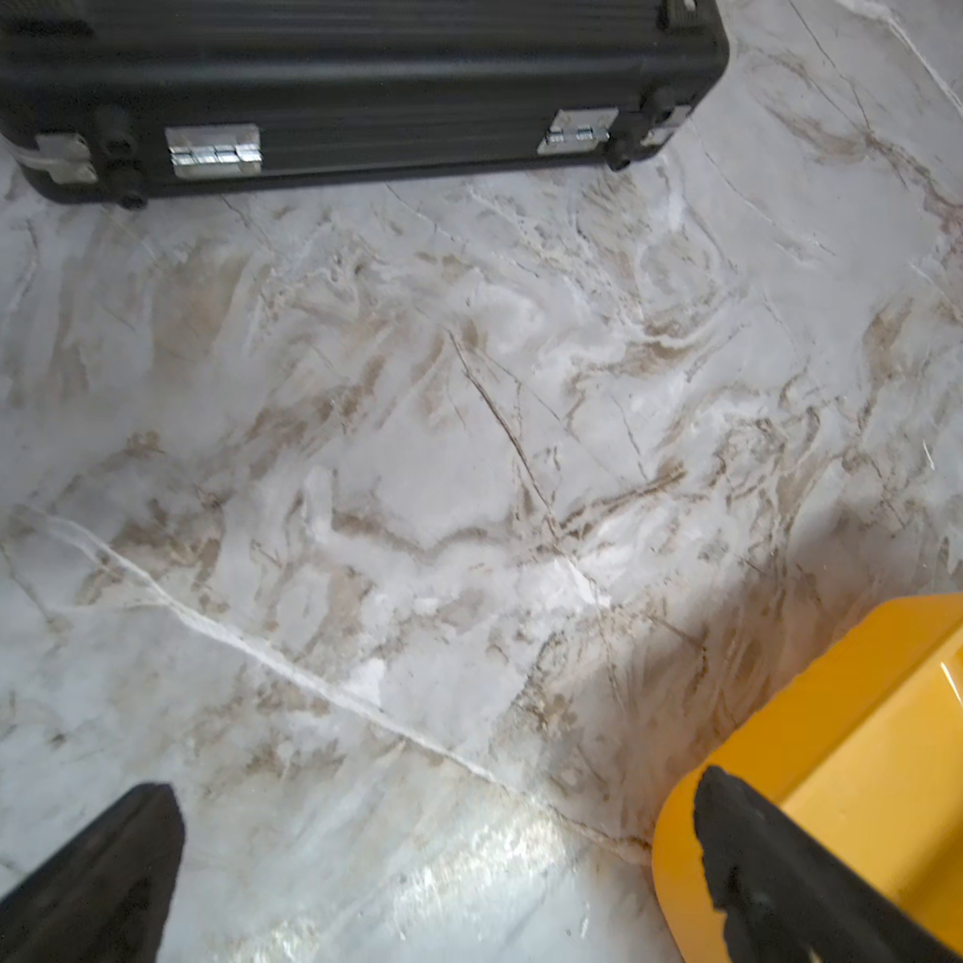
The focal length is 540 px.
- Am I, at my fingertips, closer than 300 millimetres to the yellow tray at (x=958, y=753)?
A: No B: Yes
- A
